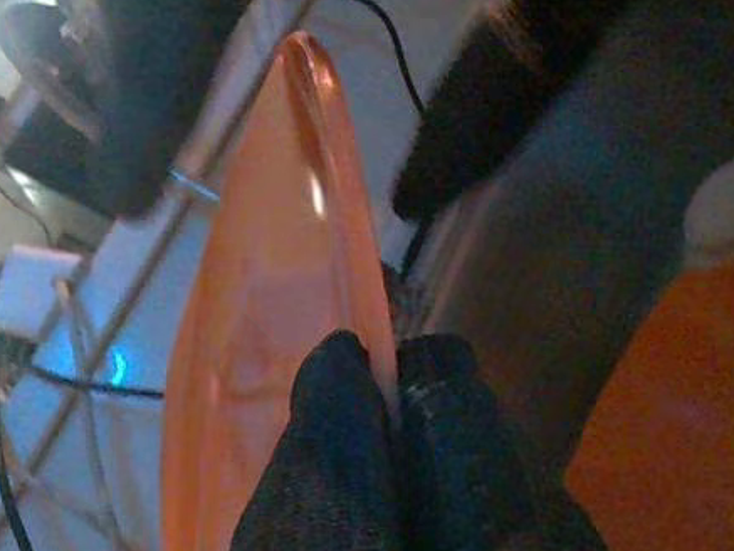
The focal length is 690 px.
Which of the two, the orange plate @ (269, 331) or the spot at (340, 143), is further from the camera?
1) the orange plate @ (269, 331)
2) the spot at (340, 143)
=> 1) the orange plate @ (269, 331)
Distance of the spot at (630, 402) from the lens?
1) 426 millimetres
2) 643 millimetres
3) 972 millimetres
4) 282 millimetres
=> 1) 426 millimetres
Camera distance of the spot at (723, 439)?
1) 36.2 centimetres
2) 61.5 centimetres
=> 1) 36.2 centimetres
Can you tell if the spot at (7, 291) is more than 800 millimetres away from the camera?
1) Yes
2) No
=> 2) No
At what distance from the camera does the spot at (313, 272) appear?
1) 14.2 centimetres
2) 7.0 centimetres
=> 1) 14.2 centimetres
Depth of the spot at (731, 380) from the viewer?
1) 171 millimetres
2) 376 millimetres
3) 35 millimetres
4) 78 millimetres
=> 2) 376 millimetres
